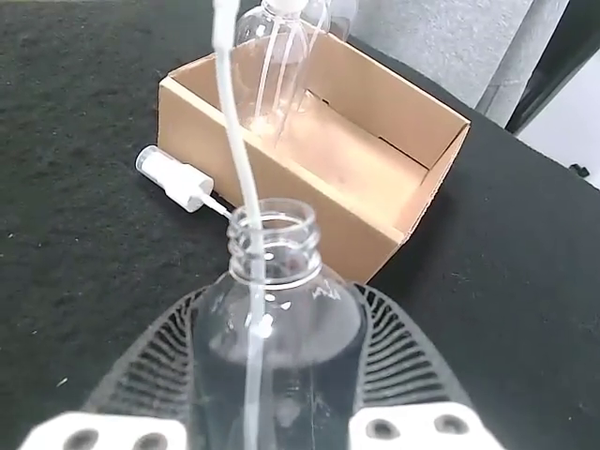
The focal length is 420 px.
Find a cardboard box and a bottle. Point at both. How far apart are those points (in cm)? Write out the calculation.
Cardboard box: pixel (367, 155), depth ≈ 31.3 cm
Bottle: pixel (301, 382), depth ≈ 9.8 cm
Gap in the image plane ≈ 10.0 cm
Depth gap = 31.3 − 9.8 = 21.5 cm
Total distance = √(gap in the image plane² + depth gap²) = √(10.0² + 21.5²) = 23.7 cm
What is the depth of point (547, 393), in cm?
23.6
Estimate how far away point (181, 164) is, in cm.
24.2
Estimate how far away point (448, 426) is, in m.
0.078
